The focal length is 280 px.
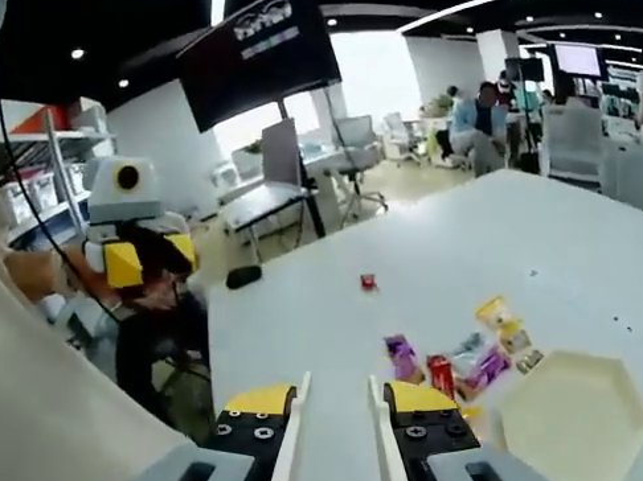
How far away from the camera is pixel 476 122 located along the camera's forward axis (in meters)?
2.118

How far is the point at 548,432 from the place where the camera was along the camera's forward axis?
0.575 feet

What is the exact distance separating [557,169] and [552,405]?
1.938 m

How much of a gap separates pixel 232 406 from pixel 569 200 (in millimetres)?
969

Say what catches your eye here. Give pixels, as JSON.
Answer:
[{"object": "white table", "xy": [626, 259]}]

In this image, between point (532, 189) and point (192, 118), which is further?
point (192, 118)

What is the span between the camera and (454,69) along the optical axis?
15.233 feet

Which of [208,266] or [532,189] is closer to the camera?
[532,189]

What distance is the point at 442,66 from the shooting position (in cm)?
457.4

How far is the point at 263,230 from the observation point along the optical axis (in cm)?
311.0

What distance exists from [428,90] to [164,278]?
19.021 ft

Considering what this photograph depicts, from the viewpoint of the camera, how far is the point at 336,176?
228.8 cm

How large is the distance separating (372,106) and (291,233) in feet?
10.080

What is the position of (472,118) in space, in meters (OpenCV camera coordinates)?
(1.371, -1.155, 2.135)

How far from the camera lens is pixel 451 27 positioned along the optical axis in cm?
406.9

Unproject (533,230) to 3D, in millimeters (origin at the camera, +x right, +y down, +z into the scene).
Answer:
(511, -31, 536)

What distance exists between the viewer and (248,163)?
258.6 cm

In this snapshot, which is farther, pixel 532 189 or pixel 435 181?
pixel 435 181
